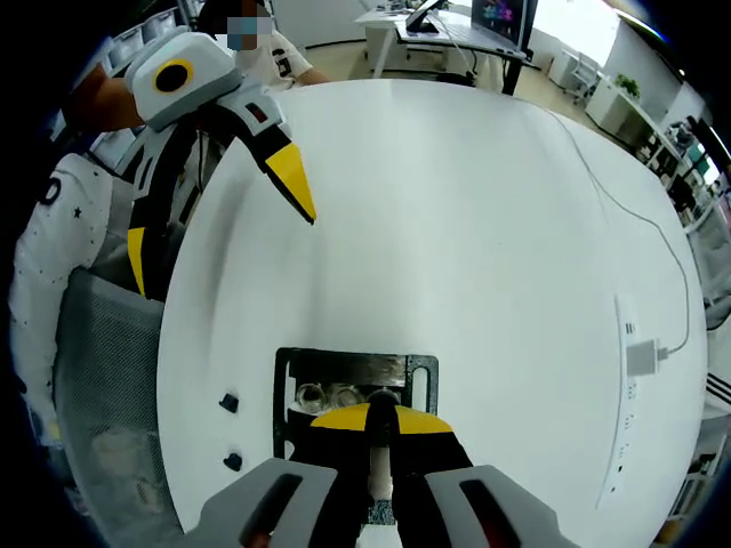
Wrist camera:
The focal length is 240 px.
- I'm trying to tell which is farther from the camera, the spot at pixel (396, 274) or the vials at (322, 395).
A: the vials at (322, 395)
B: the spot at pixel (396, 274)
- B
- I'm trying to tell which is farther from the camera, the spot at pixel (572, 283) or the spot at pixel (451, 138).
A: the spot at pixel (451, 138)
B: the spot at pixel (572, 283)
- A
- what depth is the spot at pixel (240, 341) at
A: 0.202 m
B: 0.737 m
C: 0.105 m
D: 0.385 m
- A
- From the camera, how far is the spot at pixel (464, 288)?
A: 0.210 m
B: 0.080 m
C: 0.050 m
D: 0.130 m
- A
- Estimate the camera's range to the spot at pixel (178, 298).
A: 0.446 m
B: 0.312 m
C: 0.638 m
D: 0.218 m
- D
- Can you measure the spot at pixel (178, 298) to the vials at (322, 395)?
A: 0.907 m
B: 0.224 m
C: 0.450 m
D: 1.826 m
- B
